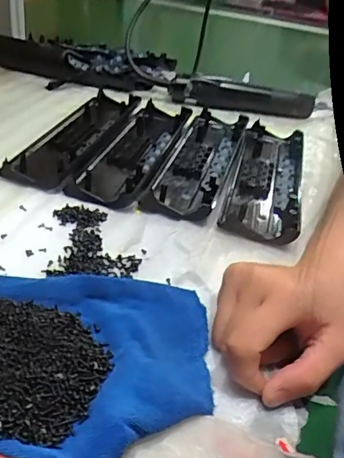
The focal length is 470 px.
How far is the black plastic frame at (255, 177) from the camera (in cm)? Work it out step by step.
Edges: (258, 121), (258, 242)
True span ≈ 12.5 cm
Span in the image = 242 - 121 = 121 px
Distance from the camera = focal length · true span / span in the image = 470 · 12.5 / 121 = 48.6 cm
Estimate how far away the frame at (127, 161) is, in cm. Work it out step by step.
Edges: (187, 108), (93, 203)
True span ≈ 14.5 cm
Span in the image = √((187 - 93)² + (203 - 108)²) = 134 px
Distance from the camera = focal length · true span / span in the image = 470 · 14.5 / 134 = 50.9 cm
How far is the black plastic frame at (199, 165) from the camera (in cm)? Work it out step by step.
Edges: (241, 115), (172, 218)
True span ≈ 13.4 cm
Span in the image = √((241 - 172)² + (218 - 115)²) = 124 px
Distance from the camera = focal length · true span / span in the image = 470 · 13.4 / 124 = 50.8 cm
